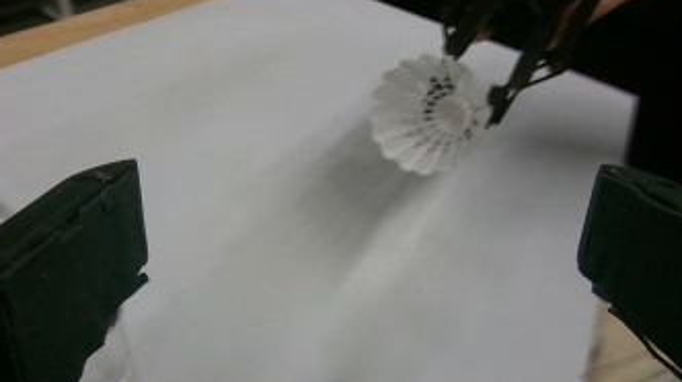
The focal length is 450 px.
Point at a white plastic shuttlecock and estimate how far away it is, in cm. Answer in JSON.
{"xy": [430, 109], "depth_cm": 25.3}
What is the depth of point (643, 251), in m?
0.07
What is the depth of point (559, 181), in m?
0.38
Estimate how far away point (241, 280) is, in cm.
26.3
